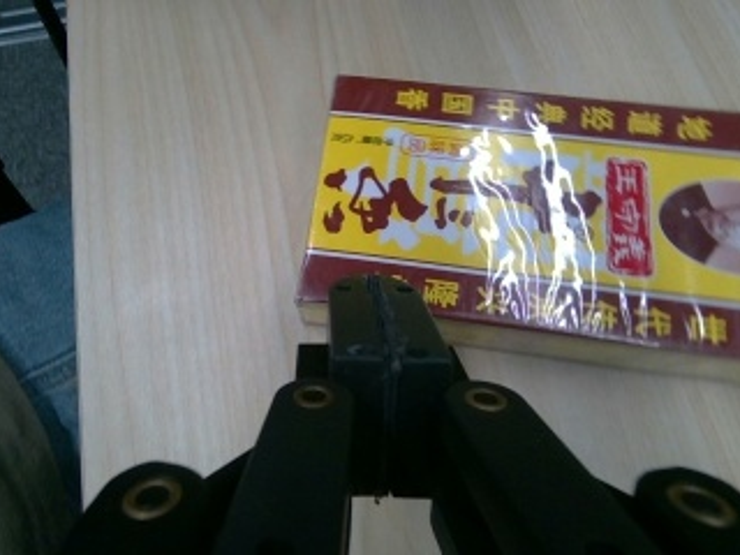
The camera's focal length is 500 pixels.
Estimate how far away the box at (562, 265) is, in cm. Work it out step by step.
Physical size ≈ 6.0 cm
Opposite edges: (551, 355), (583, 100)
Size in pixels = √((583 − 551)² + (355 − 100)²) = 257 px
Depth = focal length × physical size ÷ size in pixels = 500 × 6.0 ÷ 257 = 11.7 cm
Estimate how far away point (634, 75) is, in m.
0.15
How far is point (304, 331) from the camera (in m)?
0.13
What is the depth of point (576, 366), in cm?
12.5
